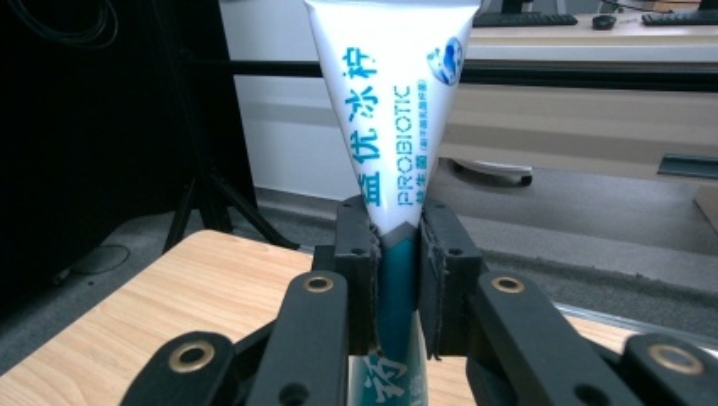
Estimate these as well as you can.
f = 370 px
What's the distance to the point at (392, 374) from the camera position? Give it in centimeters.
Roughly 9.5 cm from the viewpoint.
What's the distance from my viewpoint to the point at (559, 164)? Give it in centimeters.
127.3 cm from the camera.
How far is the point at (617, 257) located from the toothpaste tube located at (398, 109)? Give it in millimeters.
Close to 1617 mm.
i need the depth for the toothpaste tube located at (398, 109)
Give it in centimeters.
About 8.3 cm from the camera.
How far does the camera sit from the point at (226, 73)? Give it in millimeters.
About 1197 mm from the camera.
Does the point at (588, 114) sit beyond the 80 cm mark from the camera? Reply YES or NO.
YES
